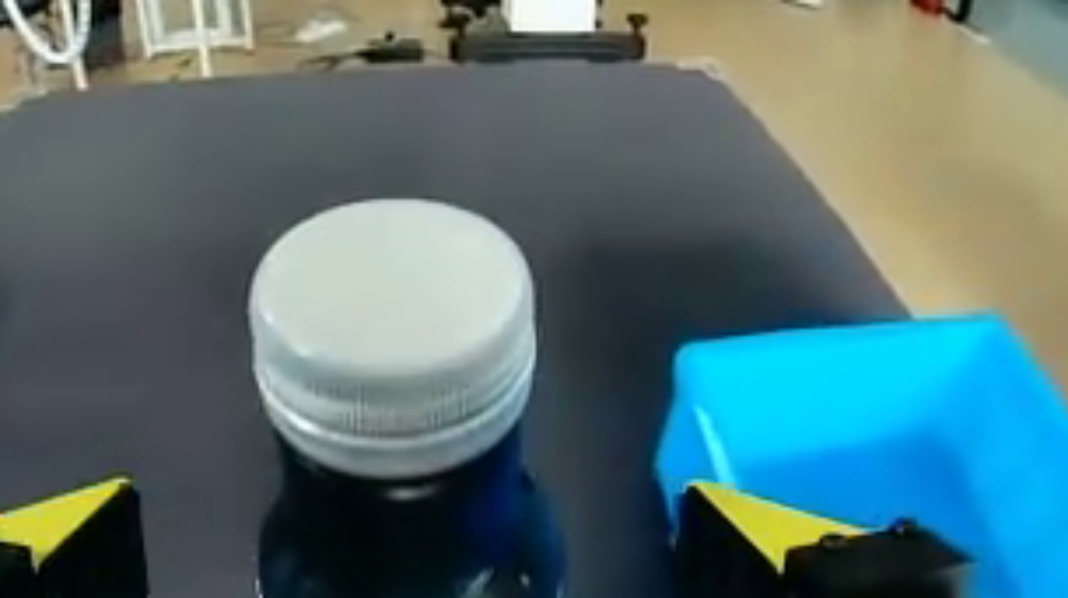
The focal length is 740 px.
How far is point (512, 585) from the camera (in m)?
0.121
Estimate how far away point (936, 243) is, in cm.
170.3
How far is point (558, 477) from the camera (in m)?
0.304
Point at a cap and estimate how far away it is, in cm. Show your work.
Pixel: (393, 309)
Endpoints: (253, 339), (534, 339)
Apparent size = 534 − 253 = 281 px
Actual size ≈ 3.7 cm
Depth = focal length × actual size / apparent size = 740 × 3.7 / 281 = 9.7 cm
